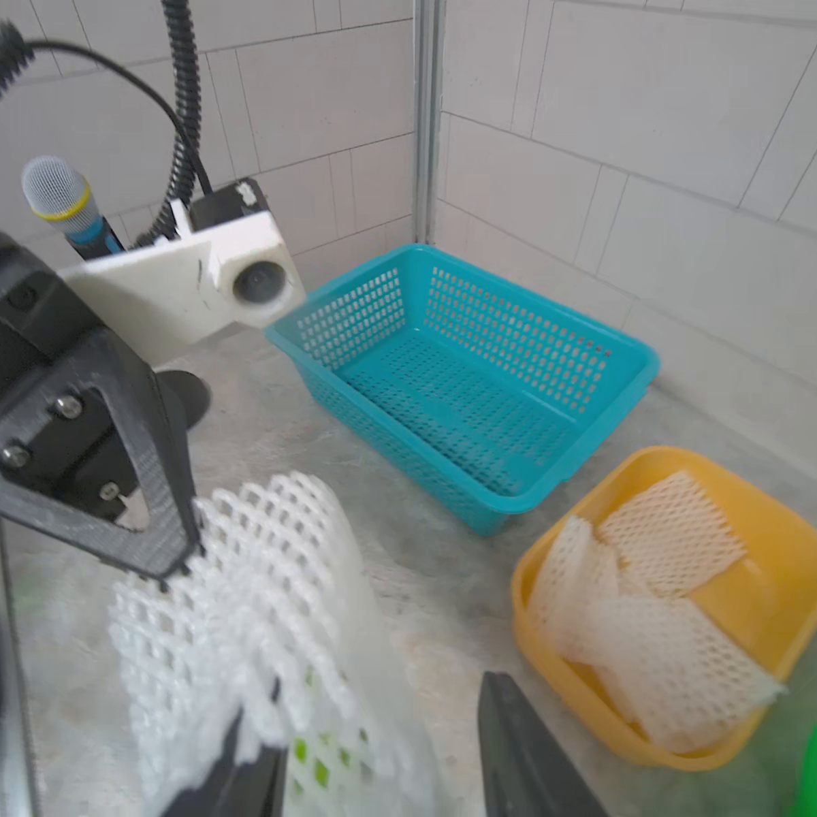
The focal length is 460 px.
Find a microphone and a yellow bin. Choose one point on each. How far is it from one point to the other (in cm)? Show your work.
Microphone: at (59, 197), depth ≈ 40.7 cm
Yellow bin: at (767, 600), depth ≈ 39.4 cm
Offset across the image ≈ 70.3 cm
Depth offset = 40.7 - 39.4 = 1.3 cm
Straight-line distance = sqrt(offset across the image^2 + depth offset^2) = sqrt(70.3^2 + 1.3^2) = 70.3 cm
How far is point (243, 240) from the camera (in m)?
0.177
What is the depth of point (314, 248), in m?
0.757
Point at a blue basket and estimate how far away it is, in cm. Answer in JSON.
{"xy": [486, 387], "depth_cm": 58.8}
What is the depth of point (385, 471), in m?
0.511
